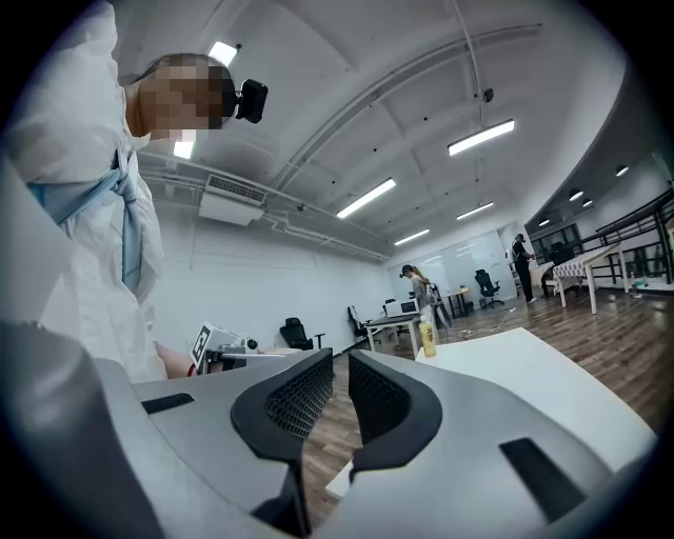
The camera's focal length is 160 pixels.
<question>Give me the range from the camera to point <263, 241>.</question>
<answer>286 cm</answer>
<question>dist point <344, 375> to point <250, 297>?</question>
<answer>200 cm</answer>
<question>I want the one farther from the camera, point <281, 303> or point <277, 127>.</question>
<answer>Point <281, 303></answer>
